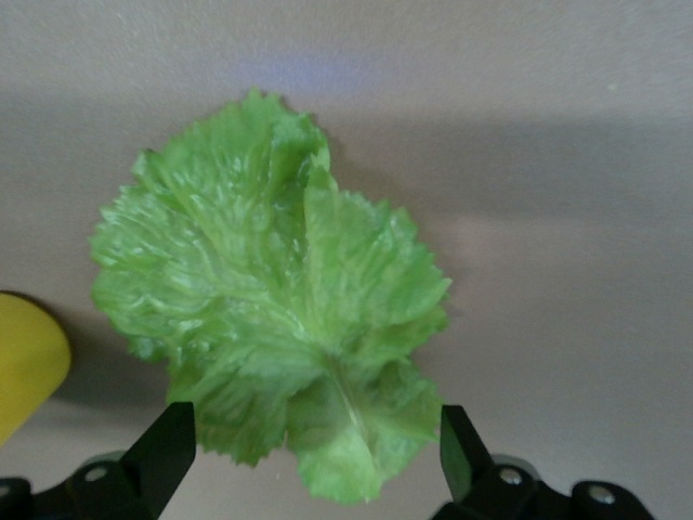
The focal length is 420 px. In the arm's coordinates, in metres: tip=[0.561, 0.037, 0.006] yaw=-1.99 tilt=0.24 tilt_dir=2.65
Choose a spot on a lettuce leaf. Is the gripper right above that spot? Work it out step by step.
Lettuce leaf: pixel (271, 298)
Where the gripper would land: (321, 414)
Gap right in the picture ≈ -0.015 m
Gap up in the picture ≈ 0.051 m
Picture right, in the arm's axes = (cos(yaw), sin(yaw)) = (cos(-1.99), sin(-1.99)) = (-0.407, -0.913)
Picture up, in the arm's axes = (-sin(yaw), cos(yaw)) = (0.913, -0.407)
Move = gap right × picture right + gap up × picture up = -0.015 × (-0.407, -0.913) + 0.051 × (0.913, -0.407) = (0.053, -0.007) m
Target = tip + move = (0.561, 0.037) + (0.053, -0.007) = (0.614, 0.030) m
Length of the move = √(0.053² + (-0.007)²) = 0.053 m
Lined up (within 0.02 m)? 0.053 ≥ 0.02, so no
